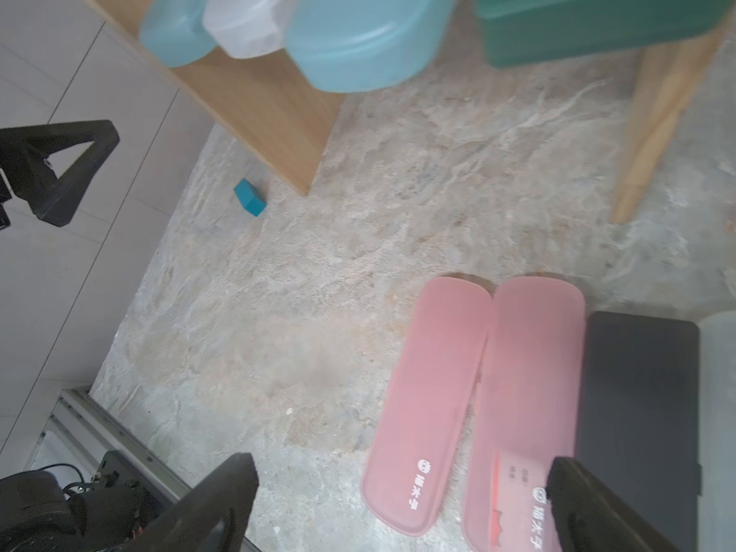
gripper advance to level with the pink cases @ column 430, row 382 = 16.7 cm.
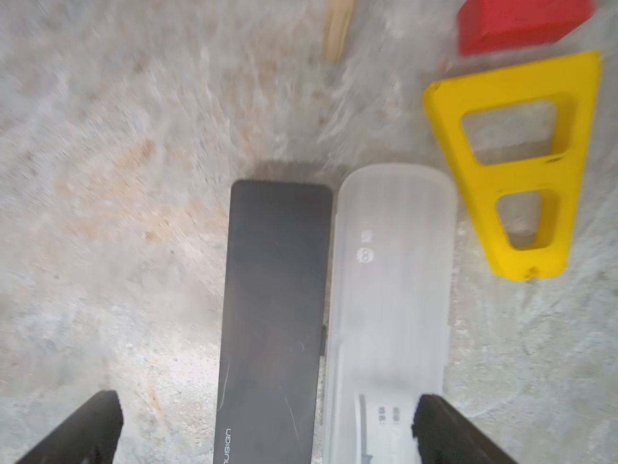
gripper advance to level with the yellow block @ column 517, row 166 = 13.0 cm.
